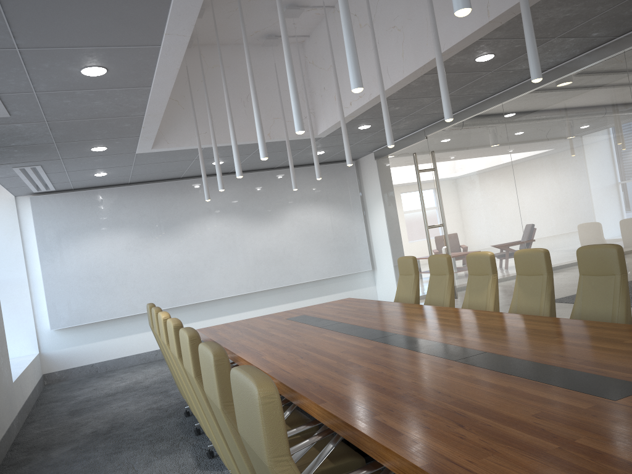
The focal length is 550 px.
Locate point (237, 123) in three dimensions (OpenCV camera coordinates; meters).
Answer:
(-1.19, -1.74, 8.35)

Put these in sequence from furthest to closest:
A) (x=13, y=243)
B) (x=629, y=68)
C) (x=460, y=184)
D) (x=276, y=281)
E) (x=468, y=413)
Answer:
(x=276, y=281), (x=13, y=243), (x=460, y=184), (x=629, y=68), (x=468, y=413)

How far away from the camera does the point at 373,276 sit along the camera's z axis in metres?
12.5

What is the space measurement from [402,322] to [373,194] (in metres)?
6.94

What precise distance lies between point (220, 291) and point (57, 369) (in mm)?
3304

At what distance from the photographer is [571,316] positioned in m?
4.83

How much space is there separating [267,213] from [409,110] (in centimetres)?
440

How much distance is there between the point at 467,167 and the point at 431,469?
7344mm

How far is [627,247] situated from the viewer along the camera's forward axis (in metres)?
6.36

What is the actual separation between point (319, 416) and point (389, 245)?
874 centimetres

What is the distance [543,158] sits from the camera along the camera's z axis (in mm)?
7339

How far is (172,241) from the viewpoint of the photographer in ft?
35.5

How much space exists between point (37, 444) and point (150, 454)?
6.21 feet

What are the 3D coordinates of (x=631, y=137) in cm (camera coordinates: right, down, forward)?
(352, -111, 611)

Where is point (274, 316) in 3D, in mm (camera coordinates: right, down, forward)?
(-557, 1077, 7433)

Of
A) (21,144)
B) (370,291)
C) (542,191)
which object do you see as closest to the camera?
(21,144)

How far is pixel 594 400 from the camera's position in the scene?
2501 millimetres

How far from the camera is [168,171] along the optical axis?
1007 cm

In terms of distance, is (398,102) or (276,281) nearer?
(398,102)

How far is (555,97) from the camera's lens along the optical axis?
7001 mm

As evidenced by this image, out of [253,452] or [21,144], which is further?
[21,144]

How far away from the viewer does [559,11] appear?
4.91 meters

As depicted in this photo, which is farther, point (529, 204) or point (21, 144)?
point (529, 204)
